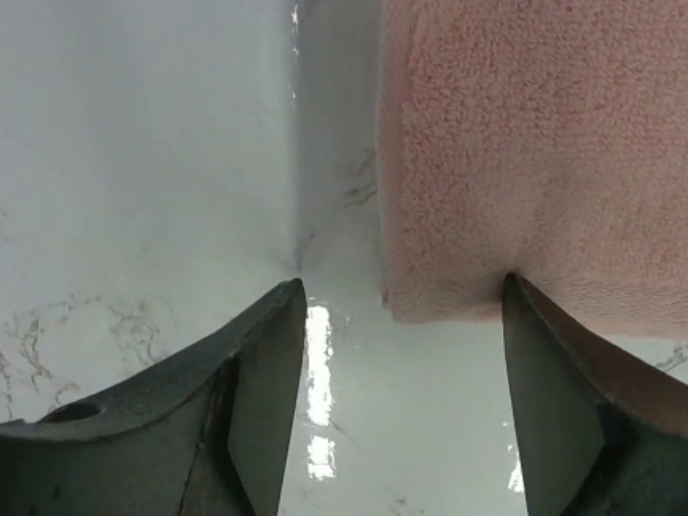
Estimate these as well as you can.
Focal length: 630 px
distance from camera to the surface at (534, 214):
6 inches
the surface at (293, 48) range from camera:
5 inches
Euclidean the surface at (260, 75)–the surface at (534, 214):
3 inches
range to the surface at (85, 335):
7 inches
